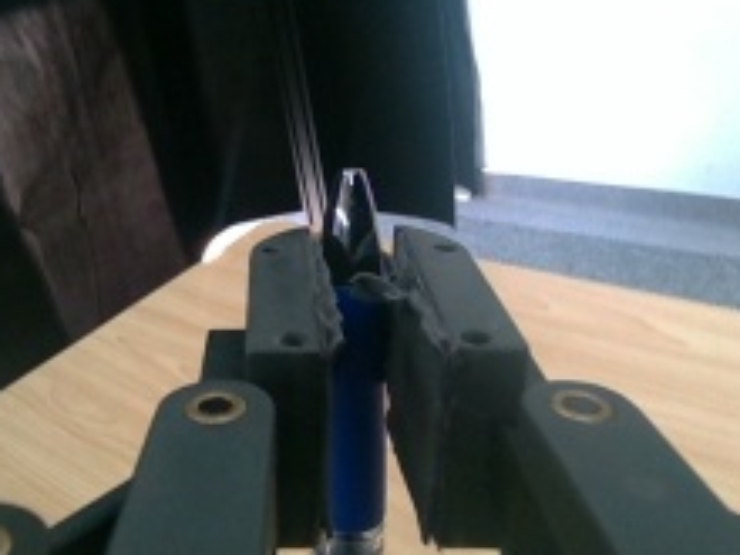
- point (301, 327) depth value (cm): 8.0
- depth of point (523, 412) (cm): 7.4
- depth reading for point (395, 149) (cm): 156.8
- point-to-point distance point (395, 149)–point (301, 327) (cm): 151.5
- point (398, 126) camera depth (cm): 154.1
- measured distance point (674, 338) to point (523, 412) (cm): 41.2
- range to point (52, 331) (cm): 128.7
- point (422, 277) camera distance (cm): 9.1
